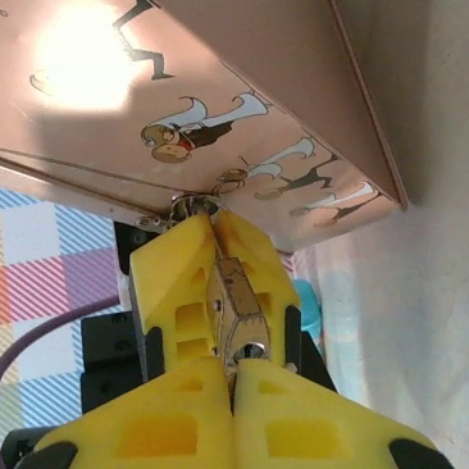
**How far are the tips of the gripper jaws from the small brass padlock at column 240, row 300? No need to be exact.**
0.04 metres

